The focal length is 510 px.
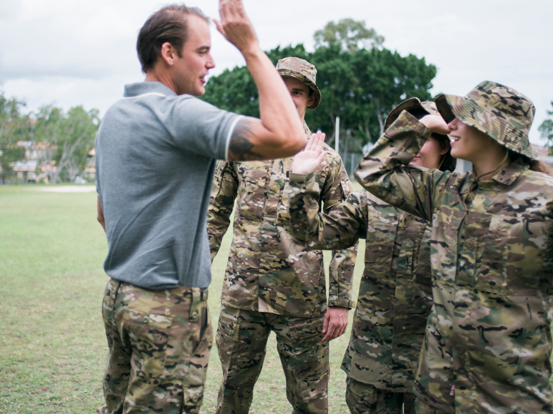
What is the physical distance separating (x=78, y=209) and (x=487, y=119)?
19.6 m

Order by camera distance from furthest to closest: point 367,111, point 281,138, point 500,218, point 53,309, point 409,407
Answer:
point 367,111, point 53,309, point 409,407, point 500,218, point 281,138

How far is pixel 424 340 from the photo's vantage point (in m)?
2.41

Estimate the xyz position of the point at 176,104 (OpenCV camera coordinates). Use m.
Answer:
(-0.34, -0.35, 1.70)

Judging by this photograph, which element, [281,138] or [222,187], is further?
[222,187]

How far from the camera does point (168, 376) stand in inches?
71.9

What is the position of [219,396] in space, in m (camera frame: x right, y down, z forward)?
(-0.35, 1.17, 3.17)

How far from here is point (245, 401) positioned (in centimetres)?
313

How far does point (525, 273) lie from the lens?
210cm

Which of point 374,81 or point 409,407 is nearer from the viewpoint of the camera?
point 409,407

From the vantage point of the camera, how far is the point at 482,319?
2.14 meters

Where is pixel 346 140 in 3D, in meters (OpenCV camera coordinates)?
(5.33, -5.08, 39.35)

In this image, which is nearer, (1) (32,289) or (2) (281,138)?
(2) (281,138)

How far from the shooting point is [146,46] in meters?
1.91

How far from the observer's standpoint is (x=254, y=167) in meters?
3.21

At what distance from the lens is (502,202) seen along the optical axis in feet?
7.06

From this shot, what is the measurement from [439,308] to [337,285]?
931 millimetres

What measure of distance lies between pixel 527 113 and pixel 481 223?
20.5 inches

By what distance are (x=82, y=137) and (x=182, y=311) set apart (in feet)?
219

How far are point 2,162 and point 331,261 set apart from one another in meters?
62.5

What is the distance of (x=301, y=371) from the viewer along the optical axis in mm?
3042

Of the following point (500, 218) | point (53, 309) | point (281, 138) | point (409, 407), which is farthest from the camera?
point (53, 309)

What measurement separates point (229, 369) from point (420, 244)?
52.8 inches
